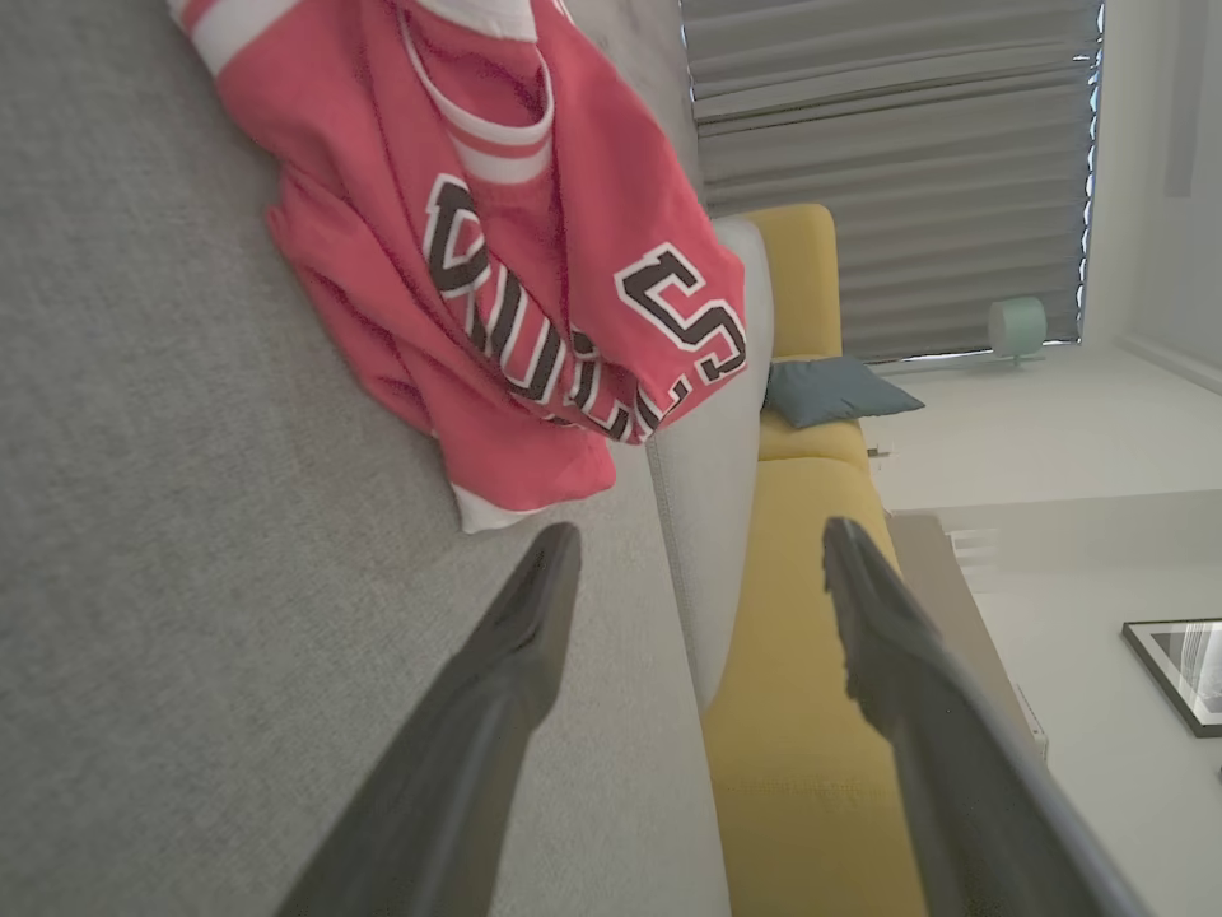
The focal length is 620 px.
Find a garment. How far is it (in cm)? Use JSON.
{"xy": [513, 265], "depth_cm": 18.2}
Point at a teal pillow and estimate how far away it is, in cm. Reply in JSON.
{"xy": [830, 390], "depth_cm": 202.4}
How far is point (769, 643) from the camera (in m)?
1.055
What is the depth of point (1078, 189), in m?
3.314
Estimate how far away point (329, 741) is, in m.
0.162
